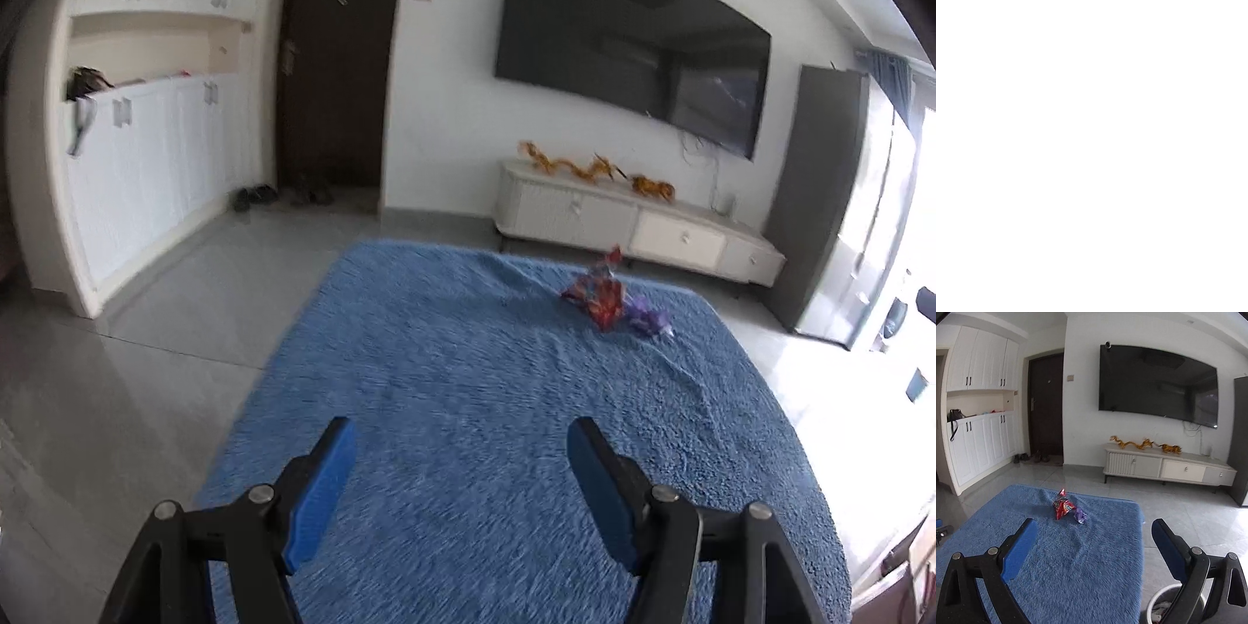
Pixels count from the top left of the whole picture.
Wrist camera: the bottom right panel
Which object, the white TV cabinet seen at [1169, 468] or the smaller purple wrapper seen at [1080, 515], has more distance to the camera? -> The white TV cabinet
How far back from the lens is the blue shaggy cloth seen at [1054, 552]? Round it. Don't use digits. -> Thirty-two centimetres
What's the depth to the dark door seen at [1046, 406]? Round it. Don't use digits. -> Two hundred thirty-nine centimetres
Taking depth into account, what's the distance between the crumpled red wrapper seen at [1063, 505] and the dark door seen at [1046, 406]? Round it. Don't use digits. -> Two hundred forty-one centimetres
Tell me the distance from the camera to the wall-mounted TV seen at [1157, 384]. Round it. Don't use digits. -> One hundred thirty-eight centimetres
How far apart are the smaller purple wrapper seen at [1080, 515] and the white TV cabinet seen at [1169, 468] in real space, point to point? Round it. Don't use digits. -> One hundred thirty-nine centimetres
